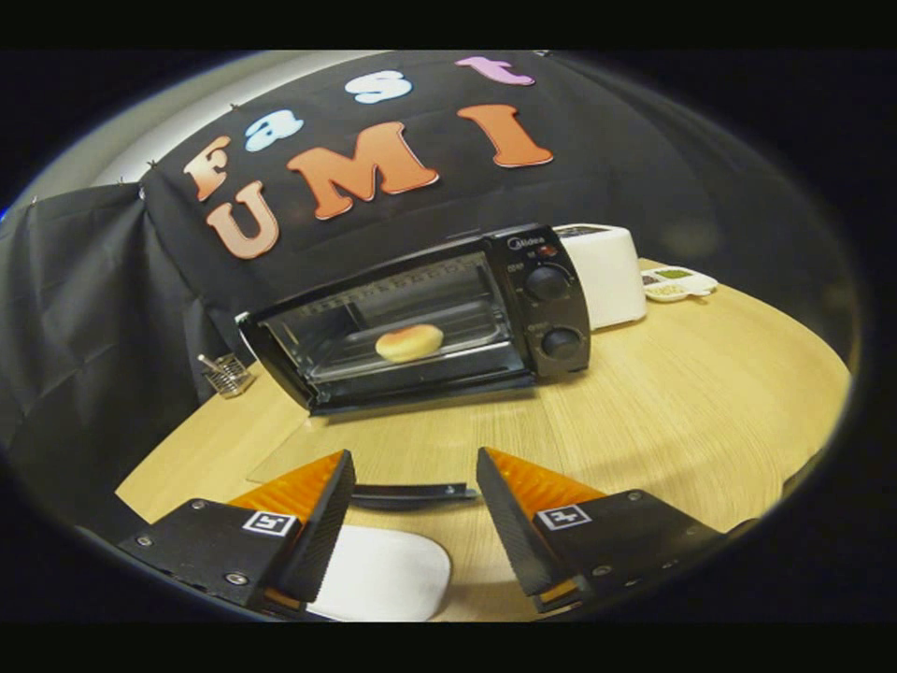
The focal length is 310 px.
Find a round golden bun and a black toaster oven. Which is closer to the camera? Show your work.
Round golden bun: pixel (409, 342), depth ~ 30.7 cm
Black toaster oven: pixel (544, 299), depth ~ 21.8 cm
Compare the depths: 21.8 < 30.7
Closer: black toaster oven
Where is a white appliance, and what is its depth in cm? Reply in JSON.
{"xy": [611, 272], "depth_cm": 27.0}
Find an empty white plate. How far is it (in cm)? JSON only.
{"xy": [385, 572], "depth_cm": 15.1}
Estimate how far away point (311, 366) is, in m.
0.371
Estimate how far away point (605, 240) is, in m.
0.254
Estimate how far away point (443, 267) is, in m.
0.243
